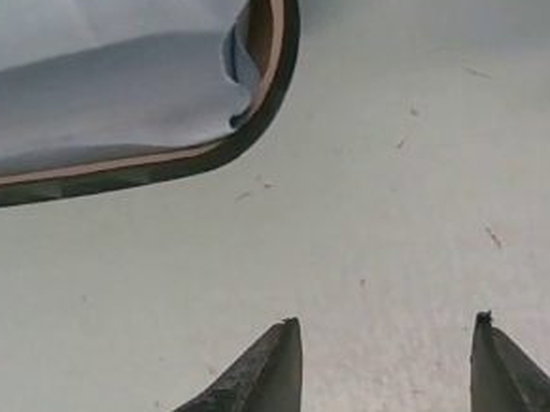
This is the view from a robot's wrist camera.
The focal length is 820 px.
1. I'm checking: the spot at (356, 191) further than 11 cm from the camera? Write 1 for yes and 0 for no.
1
2. Measure the spot at (327, 318) to the spot at (386, 261), straight line. Answer in cm. Leave out the unit.
2.6
3. Given the spot at (129, 157) and the spot at (327, 318), return the one farther from the camera.
spot at (327, 318)
4. what is distance of the spot at (21, 46) to the camera
Answer in cm. Leave out the unit.
23.4
5. Of the spot at (273, 377) and the spot at (464, 34), which is a longer way from the camera?
spot at (464, 34)
6. Work out how far the spot at (129, 157) is from the spot at (464, 34). Answer in cm. Leave out the unit.
8.3
7. How far apart are the spot at (356, 191) and the spot at (273, 377) in real space, point to point, in cm? Leave out the unit.
10.7
